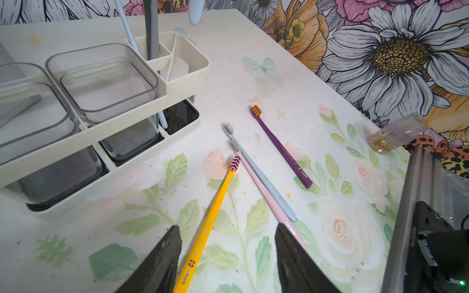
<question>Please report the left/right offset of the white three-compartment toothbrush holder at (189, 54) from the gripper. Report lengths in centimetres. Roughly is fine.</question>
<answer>Left: 6 centimeters</answer>
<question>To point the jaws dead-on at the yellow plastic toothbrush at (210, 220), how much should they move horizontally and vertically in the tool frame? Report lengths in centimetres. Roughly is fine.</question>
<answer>Left: 2 centimeters, down: 9 centimeters</answer>
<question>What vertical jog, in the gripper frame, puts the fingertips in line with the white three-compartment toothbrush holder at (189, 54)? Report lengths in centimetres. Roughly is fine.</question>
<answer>Up: 9 centimeters</answer>
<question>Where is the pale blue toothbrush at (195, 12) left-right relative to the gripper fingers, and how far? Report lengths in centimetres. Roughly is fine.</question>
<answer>Left: 3 centimeters</answer>
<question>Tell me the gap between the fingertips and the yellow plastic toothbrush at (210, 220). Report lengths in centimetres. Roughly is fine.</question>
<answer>About 13 centimeters</answer>
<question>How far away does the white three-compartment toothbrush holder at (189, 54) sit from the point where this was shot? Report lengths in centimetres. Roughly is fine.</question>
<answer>About 23 centimeters</answer>
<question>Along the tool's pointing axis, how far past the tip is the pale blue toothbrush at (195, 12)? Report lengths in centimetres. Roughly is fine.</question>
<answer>About 14 centimeters</answer>
